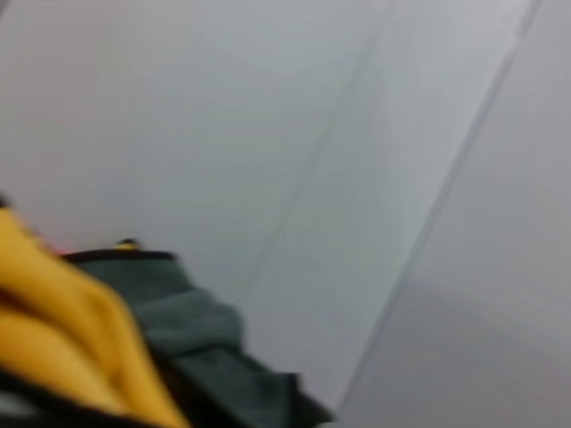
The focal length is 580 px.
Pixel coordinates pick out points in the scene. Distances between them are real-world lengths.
1. Judging from the image, how far is pixel <264, 383> from pixel <252, 324>?
About 25.6 centimetres, straight-line.
2. Judging from the image, how far is pixel <288, 119> from pixel <544, 106>?
About 60.4 centimetres, straight-line.
3. Judging from the image, how far is pixel <484, 200> from pixel <175, 312>?
About 70.6 centimetres, straight-line.
4. Estimate how far from the lens pixel <544, 106> is.
The camera is 100.9 centimetres from pixel <544, 106>.
5. Give me the depth of pixel <252, 324>.
About 65.2 centimetres from the camera.
6. Which is farther out, pixel <484, 200> or pixel <175, 312>?
Pixel <484, 200> is deeper.
